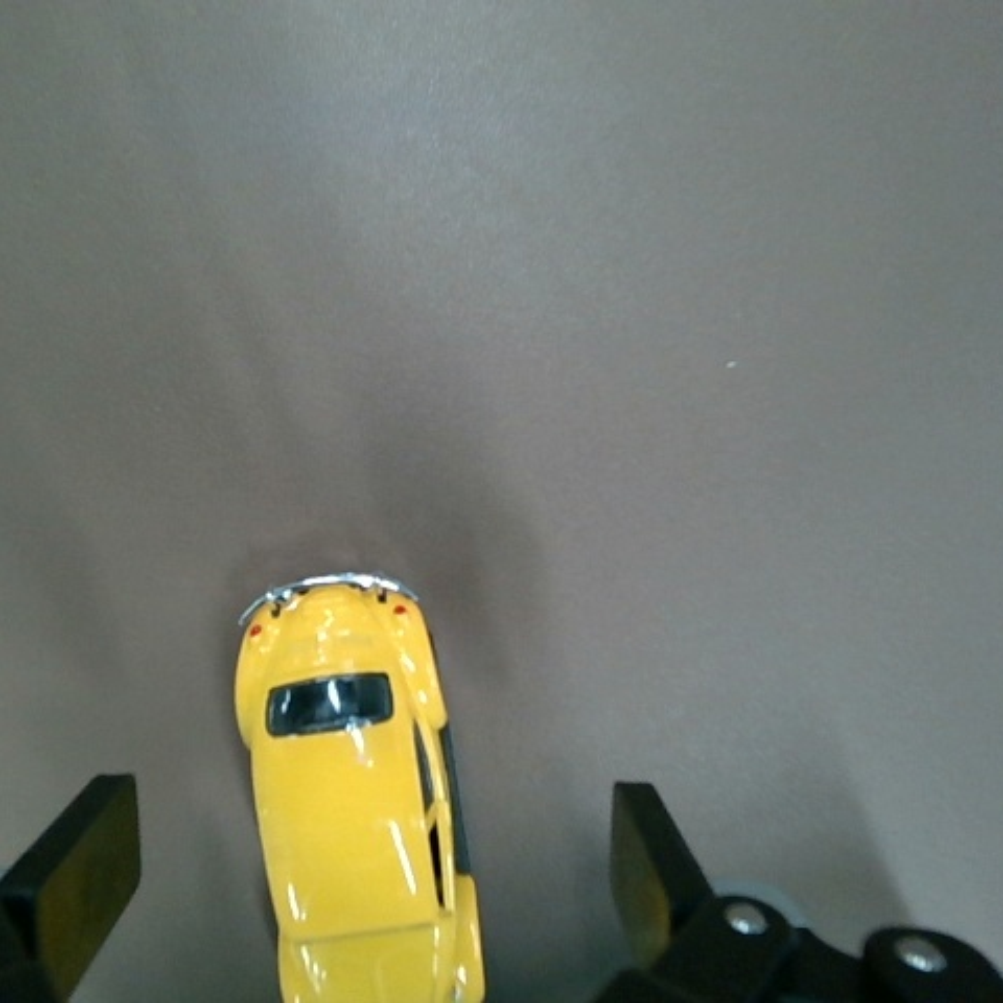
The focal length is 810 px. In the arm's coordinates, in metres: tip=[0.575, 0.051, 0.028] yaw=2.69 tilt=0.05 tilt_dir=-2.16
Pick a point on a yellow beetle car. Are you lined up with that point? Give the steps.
Yellow beetle car: at (354, 807)
Where the gripper would land: (382, 792)
Error right in the image ≈ -0.006 m
Error up in the image ≈ -0.003 m
Image right, in the arm's axes = (cos(yaw), sin(yaw)) = (cos(2.69), sin(2.69)) = (-0.900, 0.436)
Image up, in the arm's axes = (-sin(yaw), cos(yaw)) = (-0.436, -0.900)
Move = error right × image right + error up × image up = -0.006 × (-0.900, 0.436) + (-0.003) × (-0.436, -0.900) = (0.007, 0.000) m
Goal = tip + move = (0.575, 0.051) + (0.007, 0.000) = (0.582, 0.051) m
Length of the move = √(0.007² + 0.000²) = 0.007 m
Lined up (within 0.02 m)? 0.007 < 0.02, so yes
